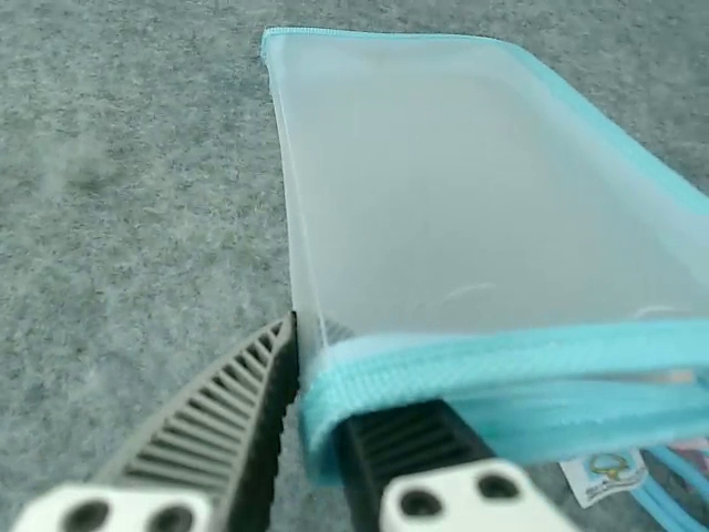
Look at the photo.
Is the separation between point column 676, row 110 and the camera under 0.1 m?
no

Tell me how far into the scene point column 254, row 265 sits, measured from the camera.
0.194 m or so.

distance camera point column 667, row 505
Roughly 0.175 m.

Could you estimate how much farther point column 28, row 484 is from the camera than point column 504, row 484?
Point column 28, row 484 is 0.084 m farther back.

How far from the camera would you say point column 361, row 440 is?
0.086 m.

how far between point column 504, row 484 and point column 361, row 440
Straight line: 0.024 m.

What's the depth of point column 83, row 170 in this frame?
Around 0.203 m.

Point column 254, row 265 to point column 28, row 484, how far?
The distance is about 0.102 m.

